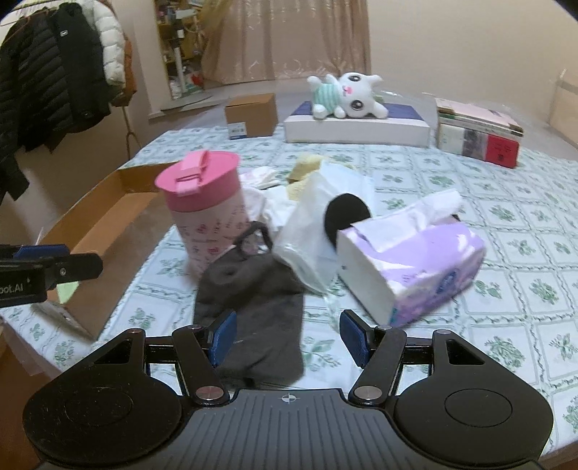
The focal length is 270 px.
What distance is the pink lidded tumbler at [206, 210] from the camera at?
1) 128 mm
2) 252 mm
2
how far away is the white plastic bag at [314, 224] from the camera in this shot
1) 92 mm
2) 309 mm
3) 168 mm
2
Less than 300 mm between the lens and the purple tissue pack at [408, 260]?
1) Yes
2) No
1
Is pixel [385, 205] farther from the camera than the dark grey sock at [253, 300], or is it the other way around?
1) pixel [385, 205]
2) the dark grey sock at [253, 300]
1
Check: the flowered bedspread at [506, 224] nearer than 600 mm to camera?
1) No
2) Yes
2
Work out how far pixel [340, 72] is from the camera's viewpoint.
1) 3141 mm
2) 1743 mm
2
